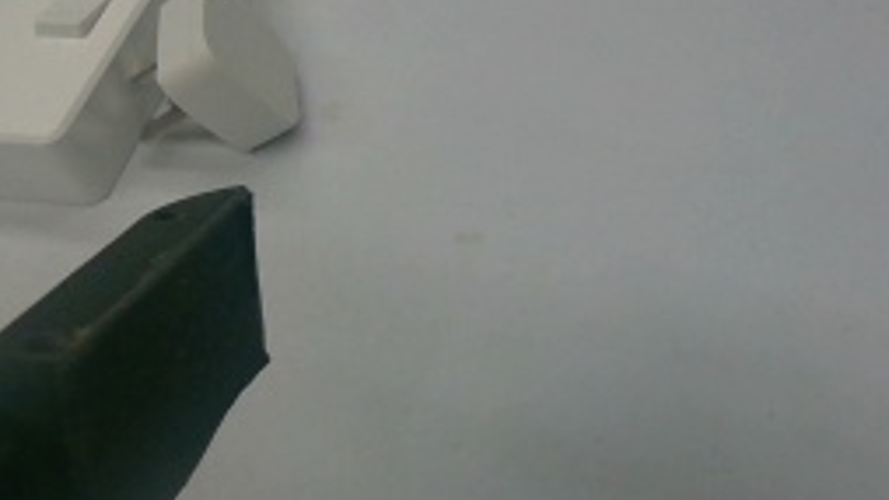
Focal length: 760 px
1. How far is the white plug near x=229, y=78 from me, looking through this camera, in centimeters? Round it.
Around 18 centimeters.
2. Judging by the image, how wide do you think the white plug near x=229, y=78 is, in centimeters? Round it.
Just about 4 centimeters.
